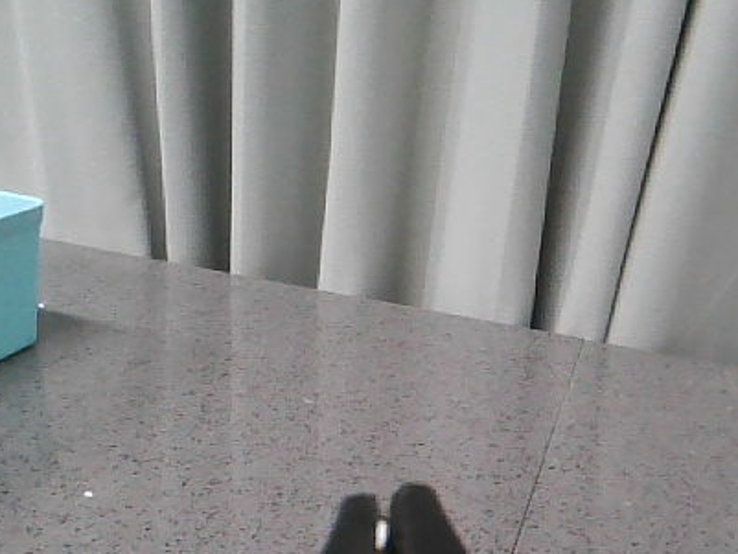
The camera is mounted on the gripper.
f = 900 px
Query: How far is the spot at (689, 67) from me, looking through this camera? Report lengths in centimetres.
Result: I'd say 63 centimetres.
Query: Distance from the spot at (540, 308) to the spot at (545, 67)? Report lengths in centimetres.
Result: roughly 19 centimetres
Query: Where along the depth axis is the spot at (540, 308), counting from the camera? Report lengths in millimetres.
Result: 739 millimetres, roughly.
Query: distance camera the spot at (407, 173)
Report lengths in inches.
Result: 29 inches or so.
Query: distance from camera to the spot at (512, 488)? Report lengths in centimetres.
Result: Close to 49 centimetres.
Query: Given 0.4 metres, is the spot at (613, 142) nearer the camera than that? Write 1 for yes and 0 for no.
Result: 0
